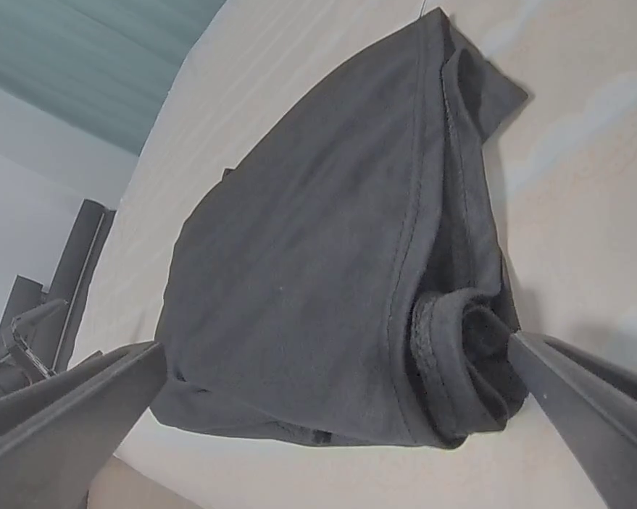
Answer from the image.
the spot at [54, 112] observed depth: 2.149 m
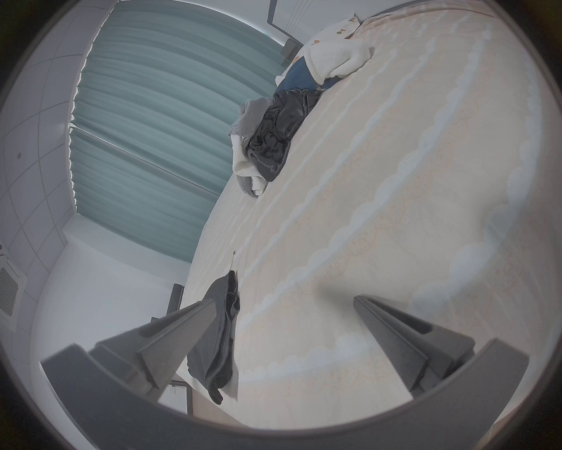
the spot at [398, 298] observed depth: 0.070 m
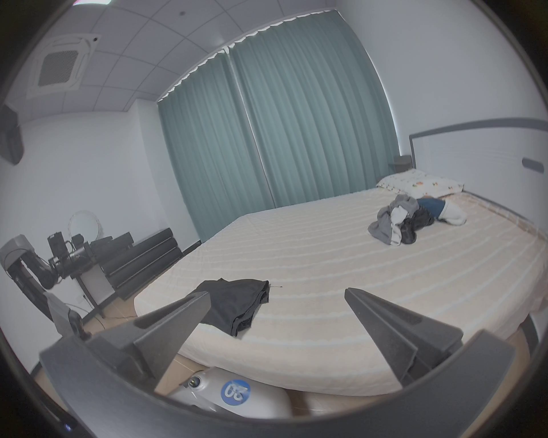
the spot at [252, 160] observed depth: 1.864 m
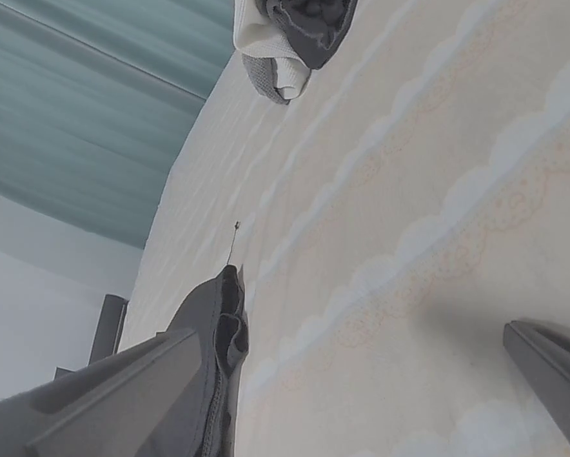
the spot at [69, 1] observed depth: 1.314 m
